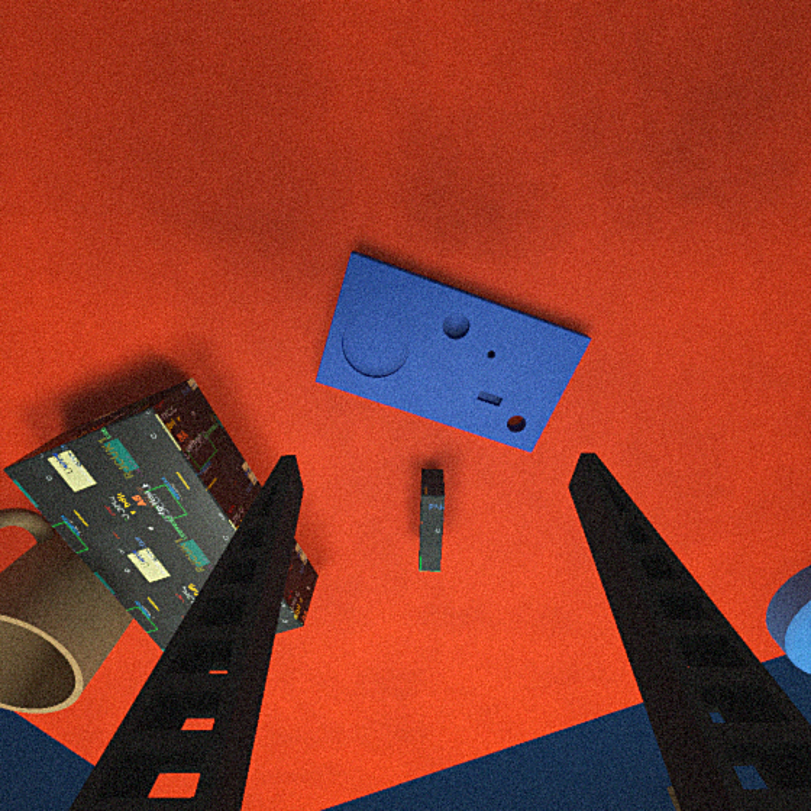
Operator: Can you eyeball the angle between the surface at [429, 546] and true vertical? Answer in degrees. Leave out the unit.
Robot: 90
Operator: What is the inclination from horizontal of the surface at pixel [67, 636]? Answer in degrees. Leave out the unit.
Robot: 89
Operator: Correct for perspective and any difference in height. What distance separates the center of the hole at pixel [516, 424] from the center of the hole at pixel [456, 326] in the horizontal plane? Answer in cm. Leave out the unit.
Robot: 6.1
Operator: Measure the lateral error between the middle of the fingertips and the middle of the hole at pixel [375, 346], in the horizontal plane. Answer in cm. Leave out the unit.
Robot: 3.0
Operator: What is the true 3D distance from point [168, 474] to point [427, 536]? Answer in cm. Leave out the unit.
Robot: 13.5
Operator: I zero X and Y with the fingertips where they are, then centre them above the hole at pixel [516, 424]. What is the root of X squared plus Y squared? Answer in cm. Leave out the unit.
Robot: 5.5
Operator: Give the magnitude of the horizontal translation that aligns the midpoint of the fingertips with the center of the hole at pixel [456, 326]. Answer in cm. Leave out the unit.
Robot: 2.2
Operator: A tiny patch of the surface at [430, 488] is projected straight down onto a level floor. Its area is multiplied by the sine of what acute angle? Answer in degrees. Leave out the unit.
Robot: 2
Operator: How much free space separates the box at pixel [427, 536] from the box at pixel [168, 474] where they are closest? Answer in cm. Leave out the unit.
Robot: 7.2
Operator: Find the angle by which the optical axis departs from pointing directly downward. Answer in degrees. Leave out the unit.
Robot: 24
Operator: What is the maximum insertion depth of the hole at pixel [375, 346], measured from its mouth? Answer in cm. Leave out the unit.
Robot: 0.3
